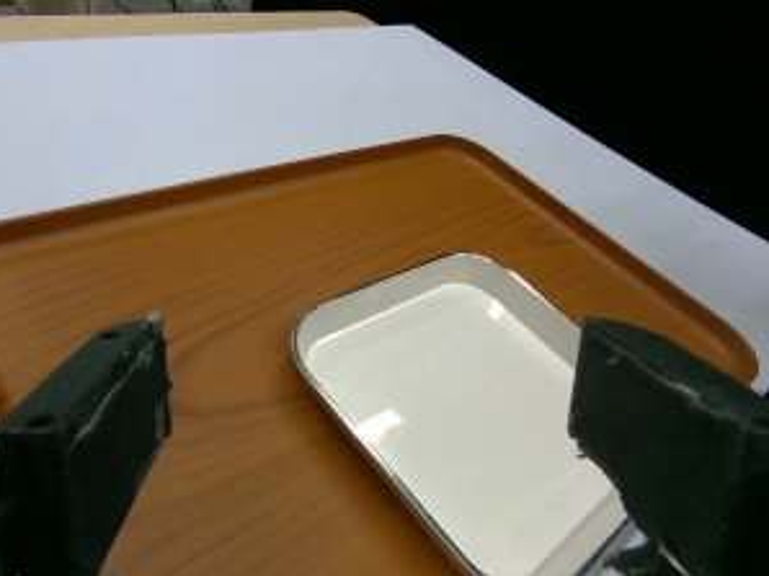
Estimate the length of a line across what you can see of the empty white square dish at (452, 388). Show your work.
Actual span ≈ 15.6 cm
Edge pixels: (383, 281), (600, 551)
Span in pixels = √((600 − 383)² + (551 − 281)²) = 346 px
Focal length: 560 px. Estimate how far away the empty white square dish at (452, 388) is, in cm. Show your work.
Distance from the camera = focal length × actual span / span in pixels = 560 × 15.6 / 346 = 25.2 cm
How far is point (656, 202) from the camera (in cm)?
48.0
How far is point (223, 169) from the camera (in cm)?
36.0
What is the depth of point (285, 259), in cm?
30.9
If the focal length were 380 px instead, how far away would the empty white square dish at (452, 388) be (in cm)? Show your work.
Distance from the camera = focal length × actual span / span in pixels = 380 × 15.6 / 346 = 17.1 cm
